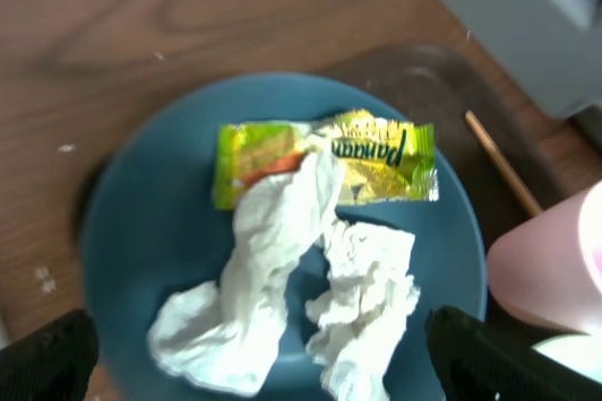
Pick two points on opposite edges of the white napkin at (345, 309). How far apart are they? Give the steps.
Physical size: about 5.1 cm
Opposite edges: (310, 301), (406, 324)
Size in pixels = sqrt((406 - 310)^2 + (324 - 301)^2) = 99 px
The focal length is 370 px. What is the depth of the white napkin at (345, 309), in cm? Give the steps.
Distance = focal length * physical size / size in pixels = 370 * 5.1 / 99 = 19.1 cm
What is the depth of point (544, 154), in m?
0.267
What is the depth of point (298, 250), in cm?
21.1
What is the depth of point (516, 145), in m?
0.264
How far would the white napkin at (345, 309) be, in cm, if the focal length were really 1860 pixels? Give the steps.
Distance = focal length * physical size / size in pixels = 1860 * 5.1 / 99 = 95.8 cm
